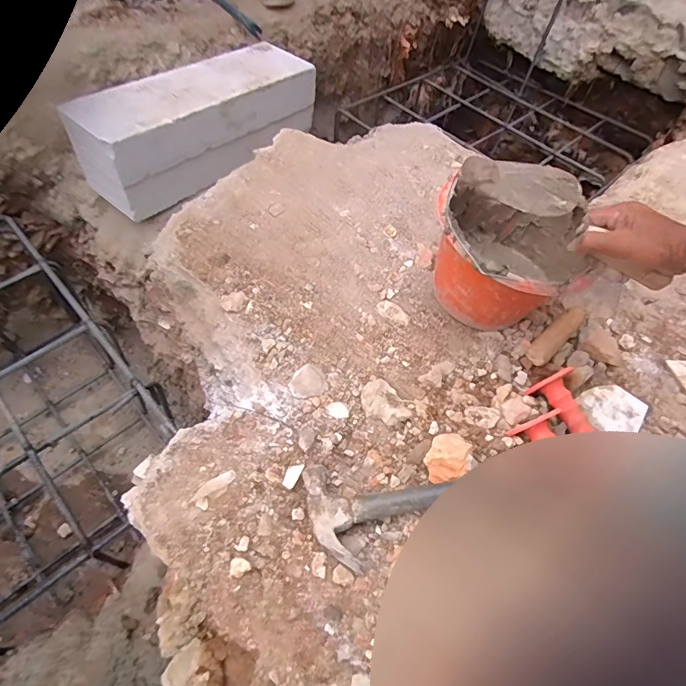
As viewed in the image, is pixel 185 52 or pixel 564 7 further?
pixel 564 7

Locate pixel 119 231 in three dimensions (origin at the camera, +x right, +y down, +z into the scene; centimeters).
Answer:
(-51.8, -25.9, 103.6)

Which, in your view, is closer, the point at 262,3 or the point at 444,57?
the point at 262,3

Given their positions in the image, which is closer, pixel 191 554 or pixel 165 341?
pixel 191 554

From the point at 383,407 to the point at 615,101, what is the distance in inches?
64.25

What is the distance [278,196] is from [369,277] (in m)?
0.240

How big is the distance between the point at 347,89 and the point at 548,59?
27.45 inches

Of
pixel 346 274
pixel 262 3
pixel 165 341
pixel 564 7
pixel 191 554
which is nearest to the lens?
pixel 191 554

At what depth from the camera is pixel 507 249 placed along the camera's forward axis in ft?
2.432

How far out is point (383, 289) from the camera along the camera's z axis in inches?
28.44

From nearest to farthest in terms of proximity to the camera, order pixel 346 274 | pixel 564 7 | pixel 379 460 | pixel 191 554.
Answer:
1. pixel 191 554
2. pixel 379 460
3. pixel 346 274
4. pixel 564 7

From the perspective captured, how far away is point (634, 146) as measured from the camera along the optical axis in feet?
5.306

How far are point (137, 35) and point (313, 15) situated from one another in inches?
20.70

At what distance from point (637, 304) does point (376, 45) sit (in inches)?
50.26

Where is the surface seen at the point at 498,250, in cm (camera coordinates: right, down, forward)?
(26.0, -15.5, 74.7)

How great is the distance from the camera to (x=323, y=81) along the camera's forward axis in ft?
4.846

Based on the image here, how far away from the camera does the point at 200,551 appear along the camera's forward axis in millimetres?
493

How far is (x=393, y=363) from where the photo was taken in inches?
25.94

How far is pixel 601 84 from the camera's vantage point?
155.2cm

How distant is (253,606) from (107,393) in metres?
1.125

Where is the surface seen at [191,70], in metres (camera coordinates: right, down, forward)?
(-0.348, -0.626, 1.026)

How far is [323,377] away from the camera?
0.634 metres

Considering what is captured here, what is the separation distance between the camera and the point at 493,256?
74.9 cm
